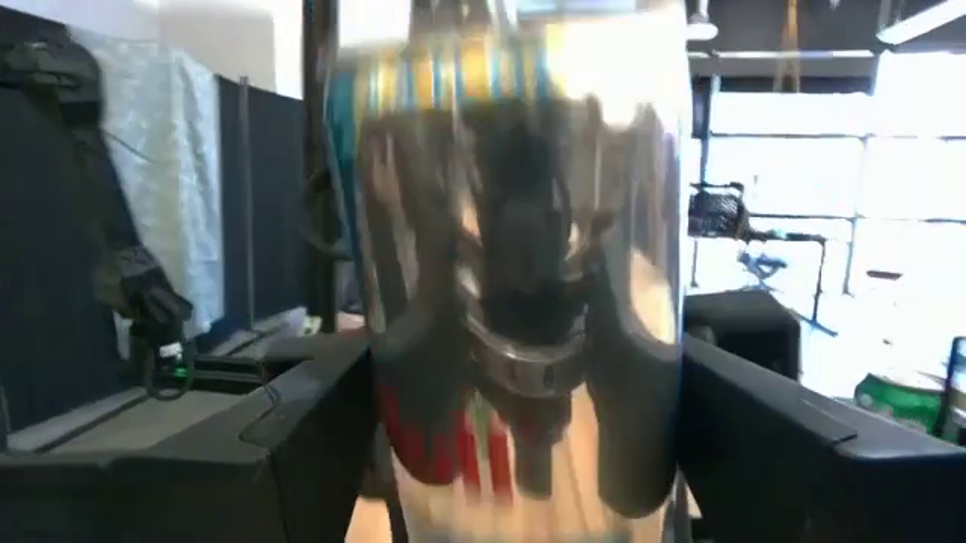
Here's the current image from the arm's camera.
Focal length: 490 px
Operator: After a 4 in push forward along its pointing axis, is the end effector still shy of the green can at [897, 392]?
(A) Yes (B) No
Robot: (A) Yes
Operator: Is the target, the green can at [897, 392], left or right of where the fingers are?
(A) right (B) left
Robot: (A) right
